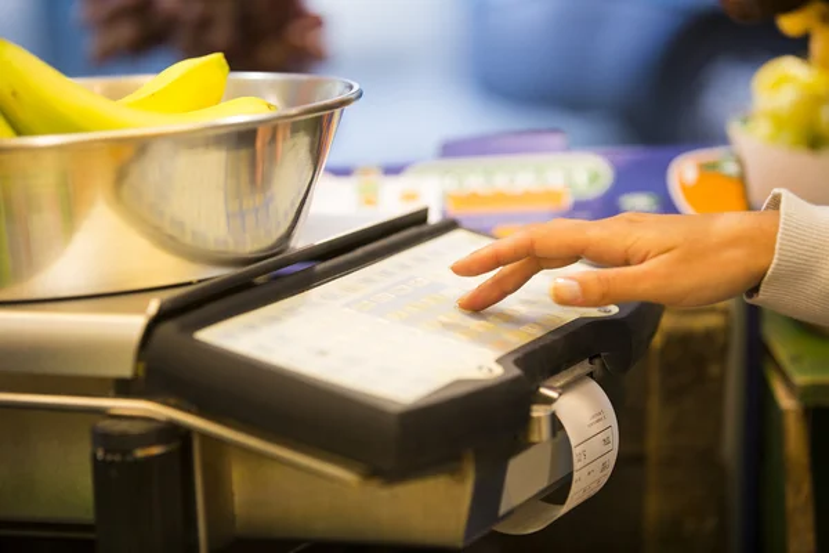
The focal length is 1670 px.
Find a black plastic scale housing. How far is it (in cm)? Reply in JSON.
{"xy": [359, 409], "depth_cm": 90.5}
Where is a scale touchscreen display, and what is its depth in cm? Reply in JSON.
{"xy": [398, 325], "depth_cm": 102.1}
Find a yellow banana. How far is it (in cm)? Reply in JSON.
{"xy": [183, 86], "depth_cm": 117.8}
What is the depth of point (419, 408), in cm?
90.4
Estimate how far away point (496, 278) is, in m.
1.076
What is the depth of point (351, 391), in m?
0.917
